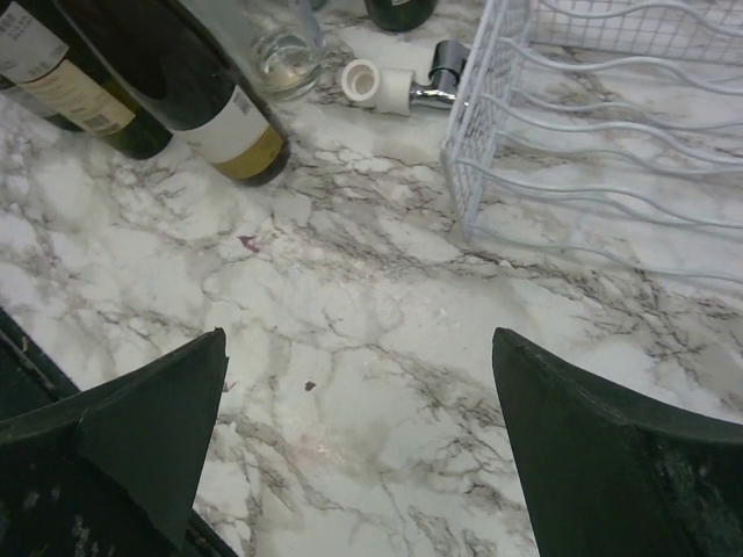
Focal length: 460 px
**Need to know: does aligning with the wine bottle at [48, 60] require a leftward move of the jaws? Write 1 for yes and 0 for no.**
1

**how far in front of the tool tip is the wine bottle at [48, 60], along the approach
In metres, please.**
~0.281 metres.

